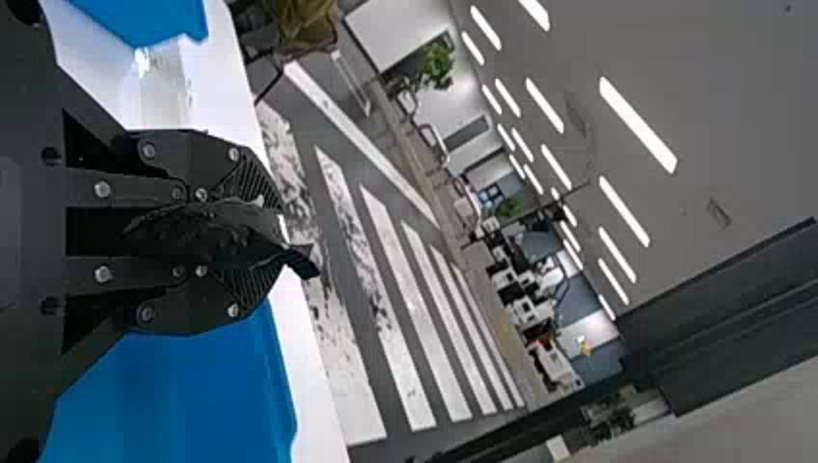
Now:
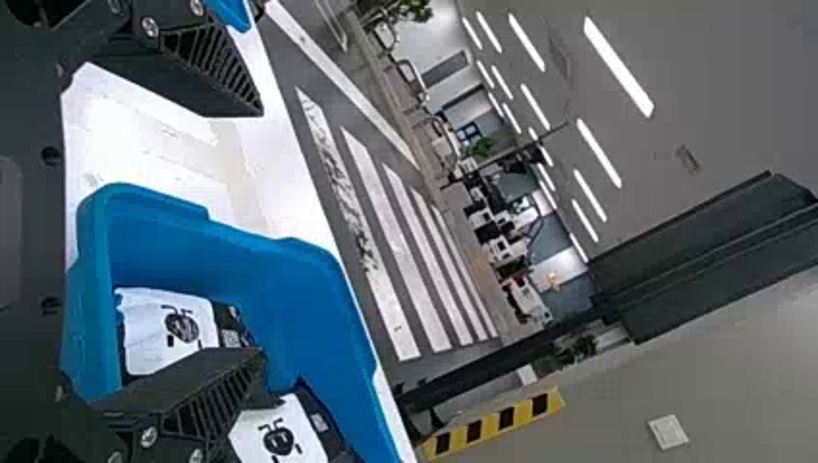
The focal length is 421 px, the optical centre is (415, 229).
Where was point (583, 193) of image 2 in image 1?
[609, 252]
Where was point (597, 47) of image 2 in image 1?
[614, 107]
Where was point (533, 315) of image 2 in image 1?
[563, 382]
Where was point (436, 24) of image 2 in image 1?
[457, 91]
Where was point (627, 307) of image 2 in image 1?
[663, 372]
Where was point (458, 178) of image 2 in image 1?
[479, 237]
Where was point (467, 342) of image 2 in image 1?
[490, 411]
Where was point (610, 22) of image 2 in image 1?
[626, 81]
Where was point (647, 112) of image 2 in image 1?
[670, 169]
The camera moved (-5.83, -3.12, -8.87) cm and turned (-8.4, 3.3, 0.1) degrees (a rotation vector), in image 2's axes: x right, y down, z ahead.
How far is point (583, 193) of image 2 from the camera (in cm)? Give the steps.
Same point in image 1: (609, 252)
Lens distortion: small
With the camera's turn undone = (609, 252) rotated by (8.4, -3.3, -0.1) degrees = (581, 190)
Disparity in y = 190 - 193 = -3 px, too small to triangulate
Estimated depth ~ 799.3 cm
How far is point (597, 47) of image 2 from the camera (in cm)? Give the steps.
Same point in image 1: (614, 107)
Lens distortion: small
With the camera's turn undone = (614, 107) rotated by (8.4, -3.3, -0.1) degrees = (595, 40)
Disparity in y = 40 - 47 = -7 px, too small to triangulate
Estimated depth ~ 448.6 cm
